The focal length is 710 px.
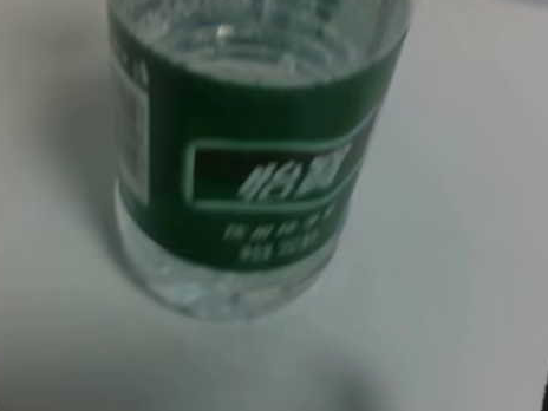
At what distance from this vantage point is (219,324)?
0.179 m

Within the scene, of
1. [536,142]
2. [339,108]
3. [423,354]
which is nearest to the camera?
[339,108]

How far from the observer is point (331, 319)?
0.607 feet

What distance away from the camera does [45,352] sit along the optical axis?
166 millimetres

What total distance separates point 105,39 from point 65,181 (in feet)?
0.243

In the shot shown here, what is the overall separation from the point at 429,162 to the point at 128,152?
115 millimetres

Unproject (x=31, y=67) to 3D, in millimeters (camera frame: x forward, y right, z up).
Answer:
(240, -82, 46)

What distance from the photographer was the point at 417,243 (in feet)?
0.682

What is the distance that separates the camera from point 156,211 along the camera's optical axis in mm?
156

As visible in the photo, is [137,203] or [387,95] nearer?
[137,203]

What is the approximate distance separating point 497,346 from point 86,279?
0.108 meters

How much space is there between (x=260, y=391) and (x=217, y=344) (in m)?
0.016

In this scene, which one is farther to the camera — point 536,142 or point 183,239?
point 536,142

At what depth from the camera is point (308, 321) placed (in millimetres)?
183

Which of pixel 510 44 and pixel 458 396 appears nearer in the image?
pixel 458 396

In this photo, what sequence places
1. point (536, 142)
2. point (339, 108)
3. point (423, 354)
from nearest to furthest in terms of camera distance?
point (339, 108) < point (423, 354) < point (536, 142)

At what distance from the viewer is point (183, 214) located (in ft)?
0.498

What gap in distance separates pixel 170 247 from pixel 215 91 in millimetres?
50

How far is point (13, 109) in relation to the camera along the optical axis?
0.734ft

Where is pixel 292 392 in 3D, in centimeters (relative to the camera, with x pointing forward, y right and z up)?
(16.8, 0.4, -4.5)

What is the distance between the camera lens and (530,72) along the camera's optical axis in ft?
0.920

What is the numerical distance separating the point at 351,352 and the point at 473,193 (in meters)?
0.076

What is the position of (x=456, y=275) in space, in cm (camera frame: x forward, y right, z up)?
(20.1, 5.1, -2.0)
